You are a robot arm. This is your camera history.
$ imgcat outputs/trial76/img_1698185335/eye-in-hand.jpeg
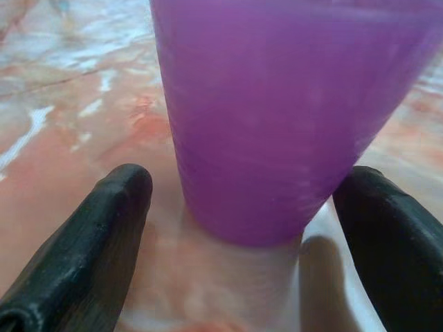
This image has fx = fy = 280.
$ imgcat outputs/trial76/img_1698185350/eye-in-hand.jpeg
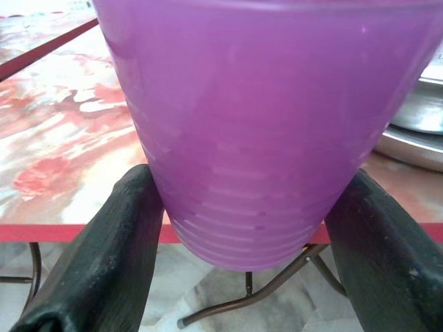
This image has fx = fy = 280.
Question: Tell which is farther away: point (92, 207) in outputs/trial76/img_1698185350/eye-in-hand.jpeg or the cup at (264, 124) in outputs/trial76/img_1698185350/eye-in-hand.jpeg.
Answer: Point (92, 207) in outputs/trial76/img_1698185350/eye-in-hand.jpeg

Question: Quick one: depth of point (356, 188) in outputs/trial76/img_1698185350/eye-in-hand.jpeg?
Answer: 7.7 centimeters

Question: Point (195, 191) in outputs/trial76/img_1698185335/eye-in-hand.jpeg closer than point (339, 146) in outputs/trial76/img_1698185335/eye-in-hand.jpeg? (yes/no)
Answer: No

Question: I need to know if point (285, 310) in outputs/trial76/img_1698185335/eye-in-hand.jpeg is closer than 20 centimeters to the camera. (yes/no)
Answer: Yes

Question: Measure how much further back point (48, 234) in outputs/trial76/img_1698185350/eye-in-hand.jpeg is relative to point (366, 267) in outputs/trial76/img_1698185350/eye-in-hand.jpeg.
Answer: 14.2 centimeters

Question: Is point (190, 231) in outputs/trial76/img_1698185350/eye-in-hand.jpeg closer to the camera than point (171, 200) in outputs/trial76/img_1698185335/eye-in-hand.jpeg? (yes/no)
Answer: Yes

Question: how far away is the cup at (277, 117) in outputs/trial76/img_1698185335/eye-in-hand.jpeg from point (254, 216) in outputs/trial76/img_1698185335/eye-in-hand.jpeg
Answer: 3.6 centimeters

